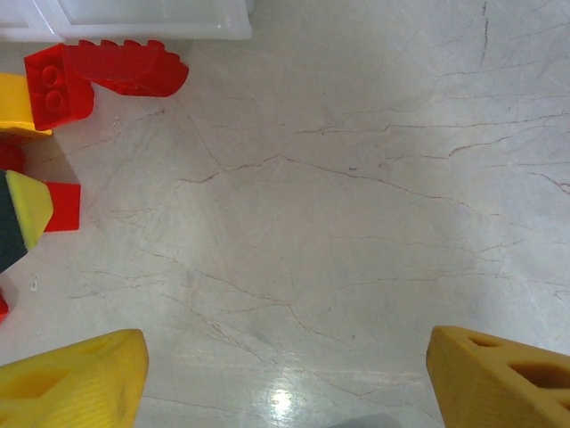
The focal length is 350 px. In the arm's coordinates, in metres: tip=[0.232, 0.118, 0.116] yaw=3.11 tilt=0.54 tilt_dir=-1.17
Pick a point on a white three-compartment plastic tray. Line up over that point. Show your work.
White three-compartment plastic tray: at (27, 20)
Spot straight below the gripper: (332, 282)
Gap right in the image ≈ -0.170 m
Gap up in the image ≈ 0.154 m
Image right, in the arm's axes = (cos(yaw), sin(yaw)) = (cos(3.11), sin(3.11)) = (-1.000, 0.032)
Image up, in the arm's axes = (-sin(yaw), cos(yaw)) = (-0.032, -1.000)
Move = gap right × image right + gap up × image up = -0.170 × (-1.000, 0.032) + 0.154 × (-0.032, -1.000) = (0.165, -0.159) m
Target = tip + move = (0.232, 0.118) + (0.165, -0.159) = (0.397, -0.041) m
Distance to move = √(0.165² + (-0.159)²) = 0.229 m
Already lined up (within 0.02 m)? 0.229 ≥ 0.02, so no
